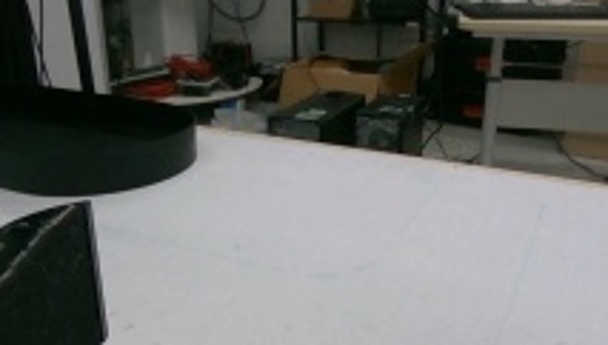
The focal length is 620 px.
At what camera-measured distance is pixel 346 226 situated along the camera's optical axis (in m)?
0.37

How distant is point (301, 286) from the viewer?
0.999 ft

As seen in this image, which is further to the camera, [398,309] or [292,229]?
[292,229]

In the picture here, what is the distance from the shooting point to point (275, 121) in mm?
1765

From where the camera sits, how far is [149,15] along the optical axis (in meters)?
3.11

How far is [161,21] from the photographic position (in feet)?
10.20

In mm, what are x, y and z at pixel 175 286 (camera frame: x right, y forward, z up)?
(-63, 305, -57)

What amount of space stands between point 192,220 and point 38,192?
12.0 centimetres

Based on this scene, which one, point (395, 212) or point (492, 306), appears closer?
point (492, 306)

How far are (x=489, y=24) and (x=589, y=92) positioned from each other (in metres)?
0.59

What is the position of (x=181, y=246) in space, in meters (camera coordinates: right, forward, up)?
(-0.069, 0.347, -0.042)

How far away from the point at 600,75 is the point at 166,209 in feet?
7.88

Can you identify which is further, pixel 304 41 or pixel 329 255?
pixel 304 41

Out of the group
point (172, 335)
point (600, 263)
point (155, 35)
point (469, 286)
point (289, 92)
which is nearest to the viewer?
point (172, 335)

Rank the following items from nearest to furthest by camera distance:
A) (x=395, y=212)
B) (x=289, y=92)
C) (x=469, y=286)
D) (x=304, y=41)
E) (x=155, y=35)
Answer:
(x=469, y=286) < (x=395, y=212) < (x=289, y=92) < (x=155, y=35) < (x=304, y=41)

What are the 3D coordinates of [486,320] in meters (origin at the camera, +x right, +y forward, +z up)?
(0.082, 0.274, -0.067)

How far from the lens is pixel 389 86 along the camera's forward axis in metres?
2.74

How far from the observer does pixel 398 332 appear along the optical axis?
266mm

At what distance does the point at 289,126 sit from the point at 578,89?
848mm

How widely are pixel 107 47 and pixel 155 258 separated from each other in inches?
117.83

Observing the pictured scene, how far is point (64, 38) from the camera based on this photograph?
81.92 inches

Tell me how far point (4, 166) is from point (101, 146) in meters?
0.11

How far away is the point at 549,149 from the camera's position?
8.780 feet
